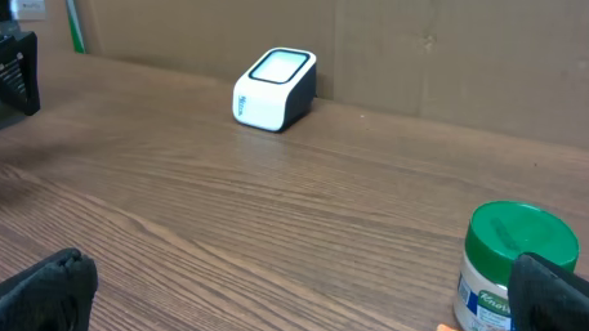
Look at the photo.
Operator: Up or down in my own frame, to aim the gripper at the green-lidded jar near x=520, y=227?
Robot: down
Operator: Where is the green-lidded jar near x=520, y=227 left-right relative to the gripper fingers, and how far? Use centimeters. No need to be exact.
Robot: 14 cm right
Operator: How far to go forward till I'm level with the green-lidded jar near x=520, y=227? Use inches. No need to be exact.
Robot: 6 in
